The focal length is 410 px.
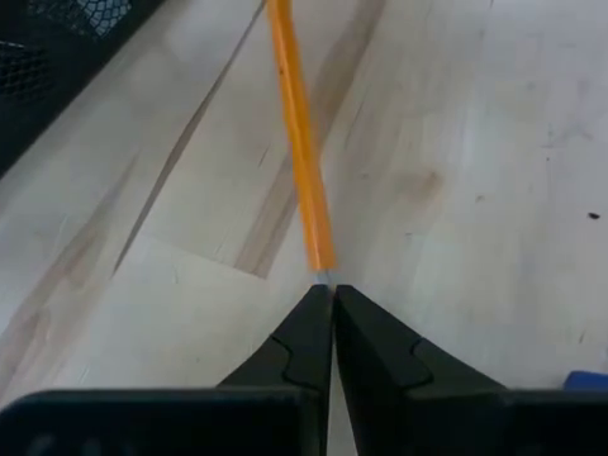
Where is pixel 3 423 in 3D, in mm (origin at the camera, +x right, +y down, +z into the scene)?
(-26, 17, 35)

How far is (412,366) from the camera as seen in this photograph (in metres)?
0.064

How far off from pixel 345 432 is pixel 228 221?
0.184 ft

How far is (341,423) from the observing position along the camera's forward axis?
0.291 feet

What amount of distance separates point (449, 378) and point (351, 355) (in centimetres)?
2.7

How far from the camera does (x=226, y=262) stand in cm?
9.9

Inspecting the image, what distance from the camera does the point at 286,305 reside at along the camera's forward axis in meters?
0.096

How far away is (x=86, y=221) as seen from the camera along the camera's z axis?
109 mm

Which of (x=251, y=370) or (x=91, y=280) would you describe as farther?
(x=91, y=280)

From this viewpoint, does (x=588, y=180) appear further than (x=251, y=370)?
Yes

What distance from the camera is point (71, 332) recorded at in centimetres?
9.8

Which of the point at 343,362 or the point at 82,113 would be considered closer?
the point at 343,362

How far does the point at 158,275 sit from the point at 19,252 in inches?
1.68

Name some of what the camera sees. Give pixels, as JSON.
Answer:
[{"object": "orange pencil", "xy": [299, 139]}]

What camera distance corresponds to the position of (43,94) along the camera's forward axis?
0.124 metres

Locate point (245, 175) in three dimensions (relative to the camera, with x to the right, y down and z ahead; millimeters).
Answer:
(-16, -14, 109)

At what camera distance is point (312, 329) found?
78 mm

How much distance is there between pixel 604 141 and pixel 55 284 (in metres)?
0.142
